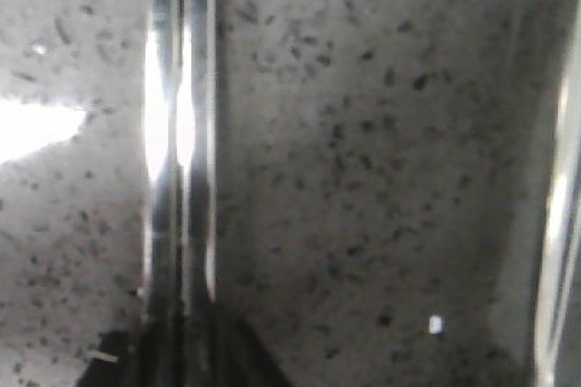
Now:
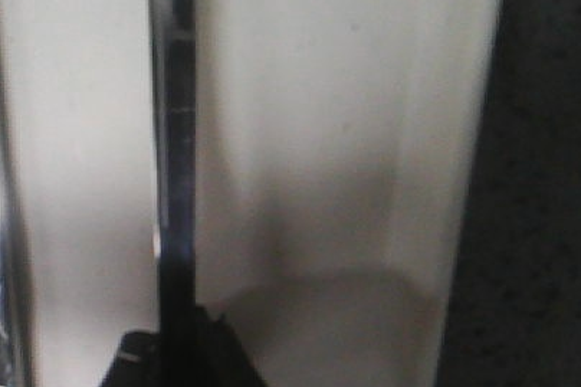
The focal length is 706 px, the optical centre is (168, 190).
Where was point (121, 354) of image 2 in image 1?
on the gripper
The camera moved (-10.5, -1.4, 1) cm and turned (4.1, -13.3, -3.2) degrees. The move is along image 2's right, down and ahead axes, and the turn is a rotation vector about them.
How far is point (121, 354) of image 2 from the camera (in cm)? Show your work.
Match in image 1: it moves with the camera, so can't triangulate
Depth ≈ 10.3 cm
